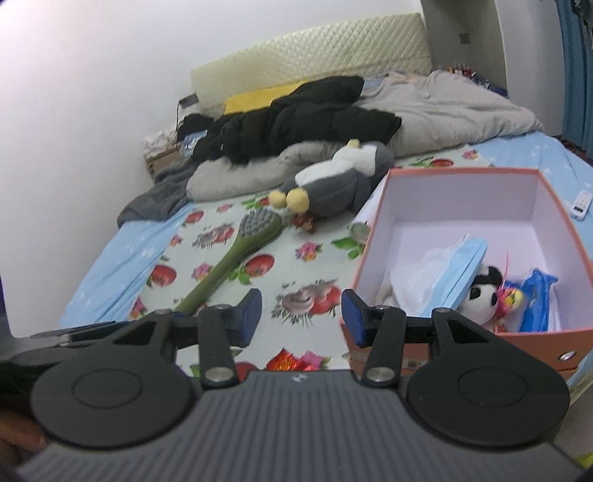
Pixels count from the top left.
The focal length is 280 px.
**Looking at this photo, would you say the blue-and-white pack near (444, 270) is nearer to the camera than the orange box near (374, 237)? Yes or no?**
yes

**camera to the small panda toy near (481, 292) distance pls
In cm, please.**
about 29.0 cm

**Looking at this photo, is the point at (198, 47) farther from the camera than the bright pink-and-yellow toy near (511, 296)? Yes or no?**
yes

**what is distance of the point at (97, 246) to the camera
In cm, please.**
about 136.1 cm

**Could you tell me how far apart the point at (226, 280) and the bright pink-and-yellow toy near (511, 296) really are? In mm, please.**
about 516 mm

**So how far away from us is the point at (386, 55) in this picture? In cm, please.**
about 164.7 cm

